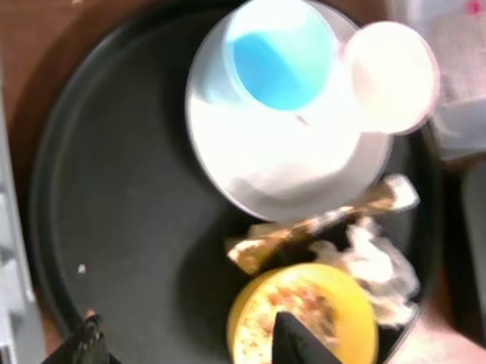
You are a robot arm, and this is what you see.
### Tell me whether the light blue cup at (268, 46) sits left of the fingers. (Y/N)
N

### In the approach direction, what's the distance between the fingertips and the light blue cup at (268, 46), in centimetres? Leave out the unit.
27.5

